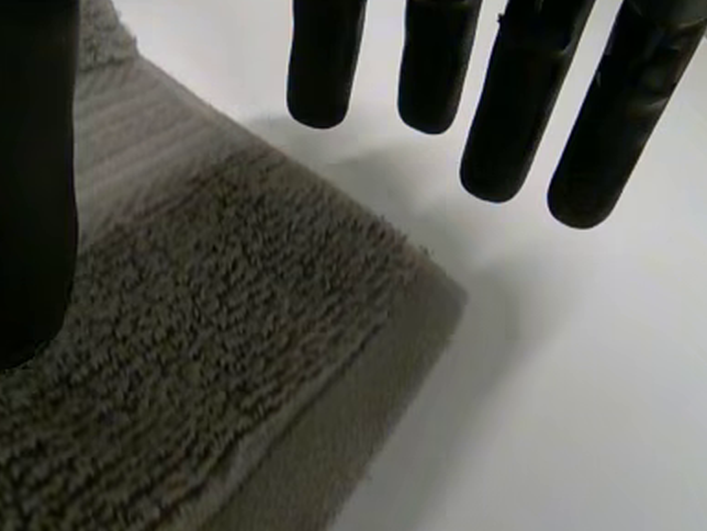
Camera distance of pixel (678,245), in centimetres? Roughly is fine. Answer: 26 centimetres
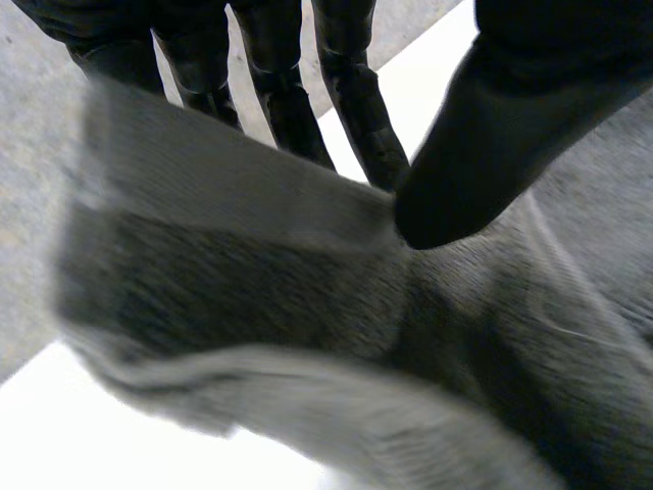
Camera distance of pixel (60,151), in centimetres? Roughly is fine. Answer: 54 centimetres
